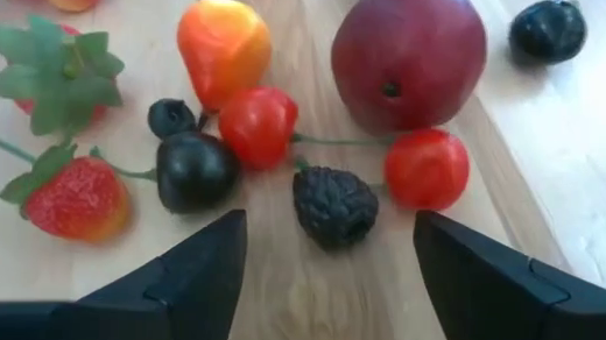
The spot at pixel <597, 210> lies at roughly 12 centimeters from the camera.
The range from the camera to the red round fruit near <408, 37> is 11 centimeters.
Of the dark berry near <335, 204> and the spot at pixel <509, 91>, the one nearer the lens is the dark berry near <335, 204>.
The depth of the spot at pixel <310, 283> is 11 centimeters.
